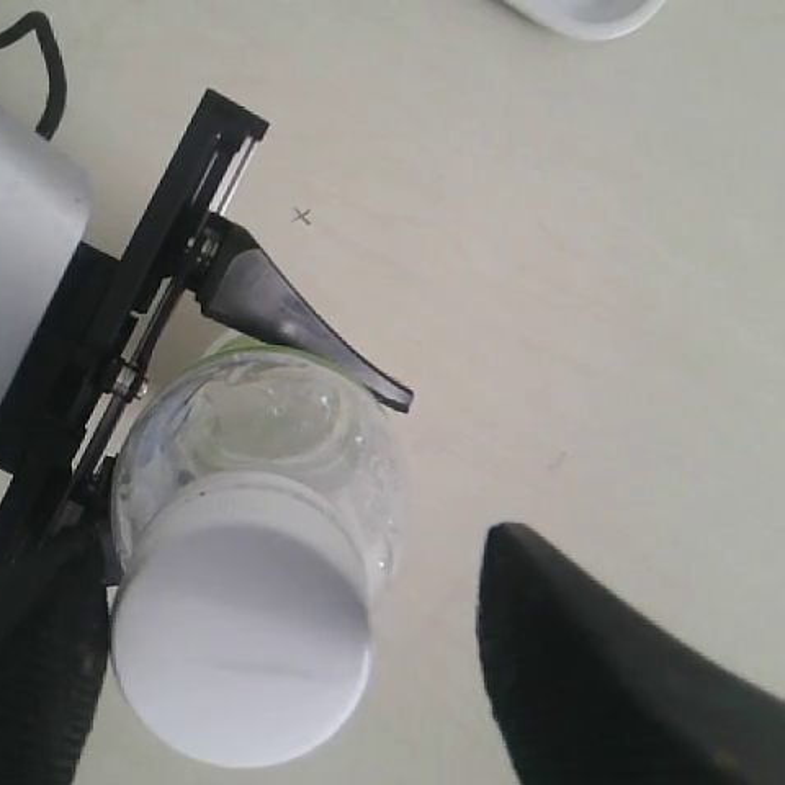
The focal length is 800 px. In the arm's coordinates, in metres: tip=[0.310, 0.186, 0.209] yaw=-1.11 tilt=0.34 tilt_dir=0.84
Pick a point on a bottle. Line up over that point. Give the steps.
Bottle: at (259, 489)
Going straight down, the gripper lands at: (297, 587)
Error right in the image: about -0.007 m
Error up in the image: about 0.013 m
Image right, in the arm's axes = (cos(yaw), sin(yaw)) = (cos(-1.11), sin(-1.11)) = (0.445, -0.896)
Image up, in the arm's axes = (-sin(yaw), cos(yaw)) = (0.896, 0.445)
Move = error right * image right + error up * image up = -0.007 * (0.445, -0.896) + 0.013 * (0.896, 0.445) = (0.009, 0.012) m
Goal = tip + move = (0.310, 0.186) + (0.009, 0.012) = (0.319, 0.198) m
Distance to move = sqrt(0.009^2 + 0.012^2) = 0.015 m
Lined up already (within 0.02 m)? 0.015 < 0.02, so yes
